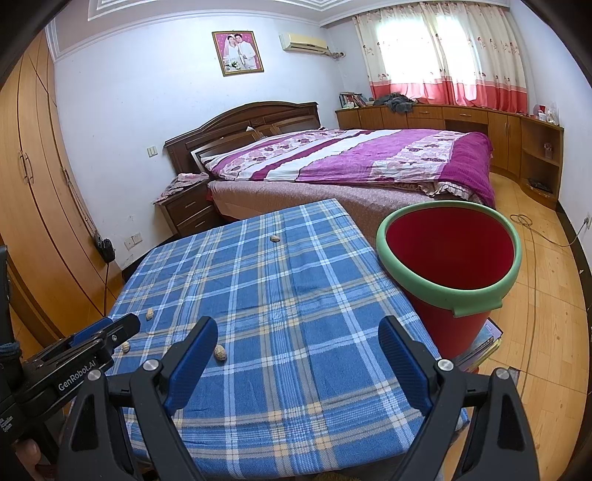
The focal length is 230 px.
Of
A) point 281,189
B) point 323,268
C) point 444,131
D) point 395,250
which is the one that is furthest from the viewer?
point 444,131

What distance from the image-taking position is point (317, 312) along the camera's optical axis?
279mm

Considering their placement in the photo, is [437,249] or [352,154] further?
[352,154]

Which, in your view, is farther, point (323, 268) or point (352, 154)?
point (352, 154)

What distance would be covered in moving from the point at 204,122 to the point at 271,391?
2392 mm

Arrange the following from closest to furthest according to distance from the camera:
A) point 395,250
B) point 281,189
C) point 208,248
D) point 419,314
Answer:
point 419,314 < point 395,250 < point 208,248 < point 281,189

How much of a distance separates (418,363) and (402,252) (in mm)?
382

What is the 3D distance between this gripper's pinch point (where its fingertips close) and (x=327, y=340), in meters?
0.13

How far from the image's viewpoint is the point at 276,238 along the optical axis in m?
0.46

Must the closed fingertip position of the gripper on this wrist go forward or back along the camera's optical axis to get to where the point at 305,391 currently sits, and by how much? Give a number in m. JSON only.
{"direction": "forward", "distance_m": 0.066}

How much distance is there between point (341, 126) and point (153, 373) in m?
3.83

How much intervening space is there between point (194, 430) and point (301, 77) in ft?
11.49

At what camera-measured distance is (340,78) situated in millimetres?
2904

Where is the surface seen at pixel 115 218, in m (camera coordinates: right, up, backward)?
(-1.613, 0.344, -1.523)

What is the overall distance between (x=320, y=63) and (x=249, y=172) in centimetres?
268.7

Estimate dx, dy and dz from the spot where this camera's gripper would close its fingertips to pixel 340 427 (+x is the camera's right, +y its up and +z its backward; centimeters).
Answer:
(3.8, -11.4, -2.7)

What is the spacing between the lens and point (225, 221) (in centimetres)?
193.6

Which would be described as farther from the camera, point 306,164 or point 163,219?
point 163,219

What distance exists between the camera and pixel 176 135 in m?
1.71

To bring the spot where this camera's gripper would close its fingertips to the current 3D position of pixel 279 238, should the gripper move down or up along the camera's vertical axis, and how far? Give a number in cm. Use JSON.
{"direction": "up", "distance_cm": 7.4}

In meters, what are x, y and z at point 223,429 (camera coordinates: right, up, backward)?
(-0.073, -0.173, -0.170)

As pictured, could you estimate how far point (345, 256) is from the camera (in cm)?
36.2

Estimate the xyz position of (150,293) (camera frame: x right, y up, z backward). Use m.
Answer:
(-0.310, -0.078, -0.404)

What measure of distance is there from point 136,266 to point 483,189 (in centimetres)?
246.8

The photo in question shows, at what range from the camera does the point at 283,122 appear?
94.10 inches

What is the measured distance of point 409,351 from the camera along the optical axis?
78mm

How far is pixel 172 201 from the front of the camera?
1594mm
